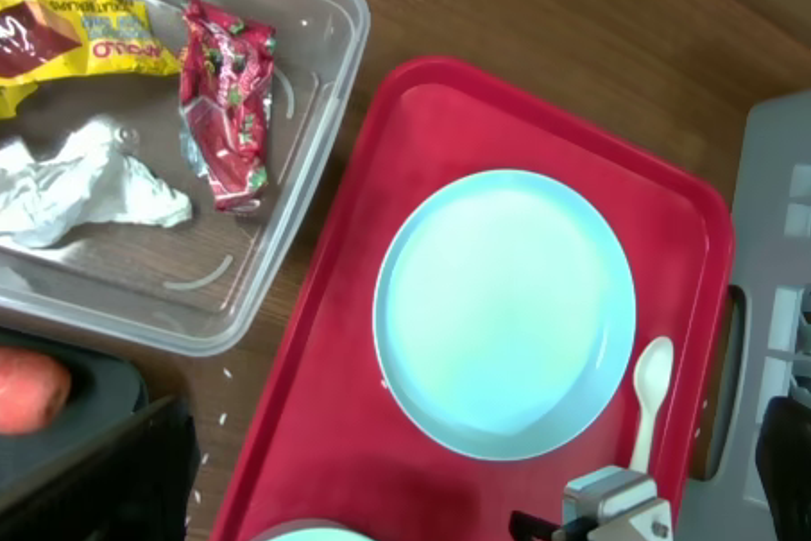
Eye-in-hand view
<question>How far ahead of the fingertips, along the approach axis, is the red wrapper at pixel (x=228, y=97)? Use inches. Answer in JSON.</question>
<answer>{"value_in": 10.0}</answer>
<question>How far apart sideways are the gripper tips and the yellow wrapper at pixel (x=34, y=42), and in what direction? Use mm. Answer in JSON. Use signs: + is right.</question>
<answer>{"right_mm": -209}</answer>
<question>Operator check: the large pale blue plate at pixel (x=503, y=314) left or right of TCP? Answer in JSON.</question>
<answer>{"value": "right"}</answer>
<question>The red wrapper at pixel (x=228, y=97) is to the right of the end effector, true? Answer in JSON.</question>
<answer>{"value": false}</answer>
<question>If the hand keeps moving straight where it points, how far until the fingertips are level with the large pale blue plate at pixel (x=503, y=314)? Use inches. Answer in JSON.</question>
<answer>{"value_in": 10.0}</answer>
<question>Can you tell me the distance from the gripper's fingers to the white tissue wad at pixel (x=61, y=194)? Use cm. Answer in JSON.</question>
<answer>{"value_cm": 29.7}</answer>
